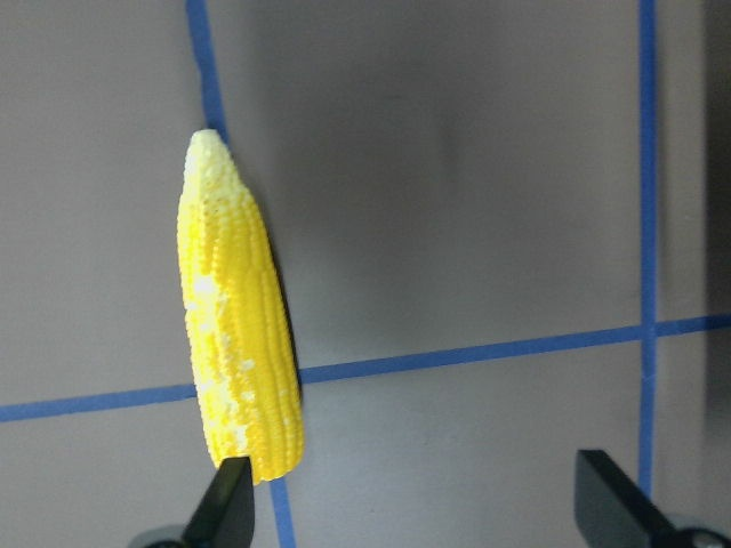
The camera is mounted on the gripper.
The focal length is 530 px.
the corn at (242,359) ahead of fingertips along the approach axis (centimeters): 10.0
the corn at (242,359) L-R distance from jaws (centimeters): left: 7.5
